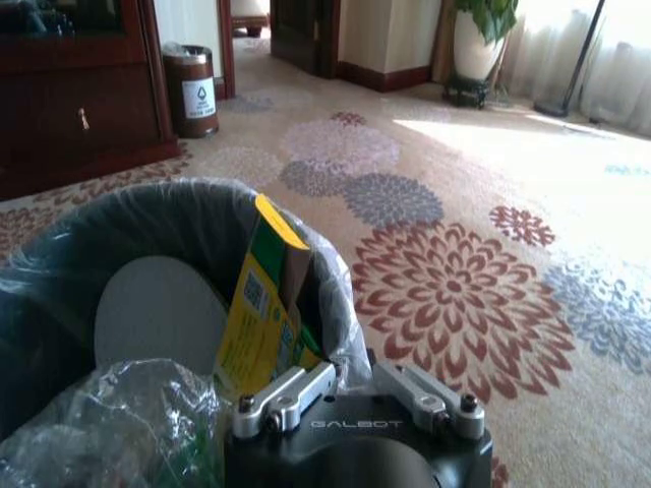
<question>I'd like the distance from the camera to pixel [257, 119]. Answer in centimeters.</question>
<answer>174.4</answer>
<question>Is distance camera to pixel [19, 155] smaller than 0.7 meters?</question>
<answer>No.</answer>
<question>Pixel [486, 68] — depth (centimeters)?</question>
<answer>212.9</answer>
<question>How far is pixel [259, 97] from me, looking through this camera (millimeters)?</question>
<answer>2031</answer>
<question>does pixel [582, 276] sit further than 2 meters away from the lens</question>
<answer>No.</answer>
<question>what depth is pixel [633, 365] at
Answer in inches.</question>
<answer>29.3</answer>
